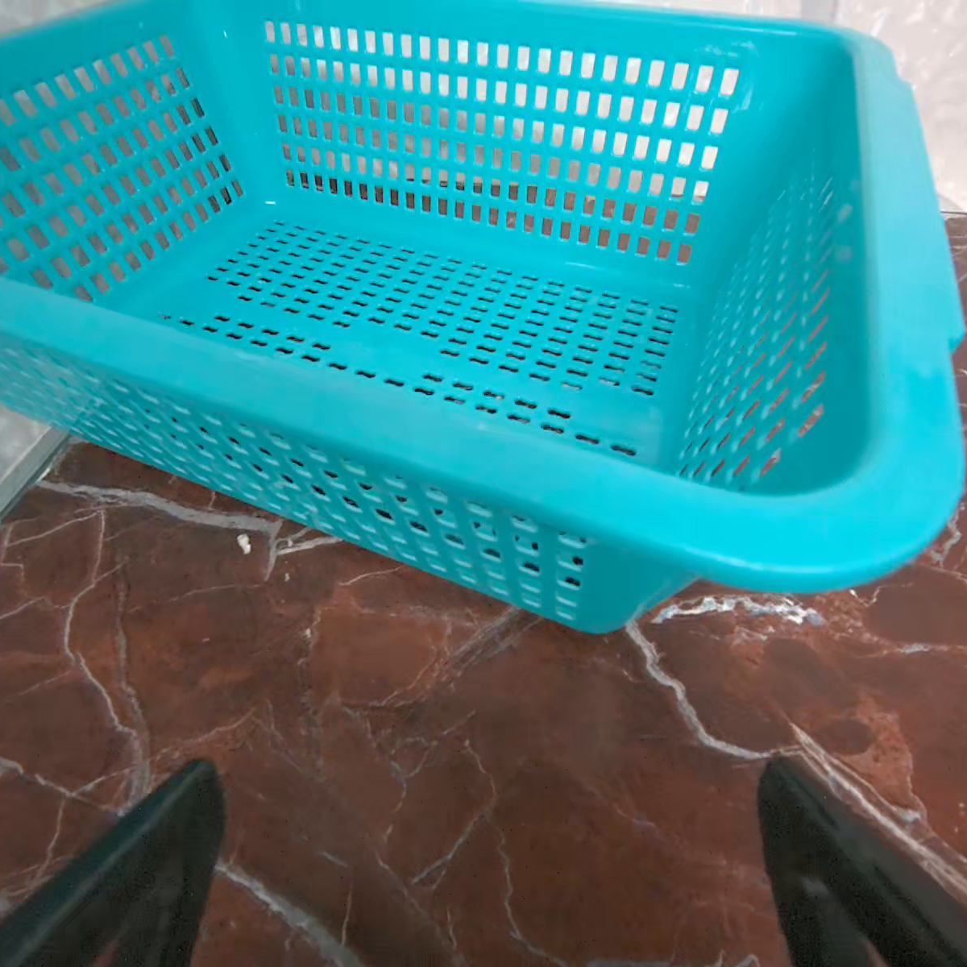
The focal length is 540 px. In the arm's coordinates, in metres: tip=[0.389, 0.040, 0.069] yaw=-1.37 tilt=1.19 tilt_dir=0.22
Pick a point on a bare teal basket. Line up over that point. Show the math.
Bare teal basket: pixel (474, 469)
Where the gripper would land: (492, 863)
Error right in the image ≈ -0.001 m
Error up in the image ≈ 0.031 m
Image right, in the arm's axes = (cos(yaw), sin(yaw)) = (cos(-1.37), sin(-1.37)) = (0.199, -0.980)
Image up, in the arm's axes = (-sin(yaw), cos(yaw)) = (0.980, 0.199)
Move = error right * image right + error up * image up = -0.001 * (0.199, -0.980) + 0.031 * (0.980, 0.199) = (0.030, 0.007) m
Target = tip + move = (0.389, 0.040) + (0.030, 0.007) = (0.419, 0.047) m
Distance to move = sqrt(0.030^2 + 0.007^2) = 0.031 m
Already lined up (within 0.02 m)? 0.031 >= 0.02, so no
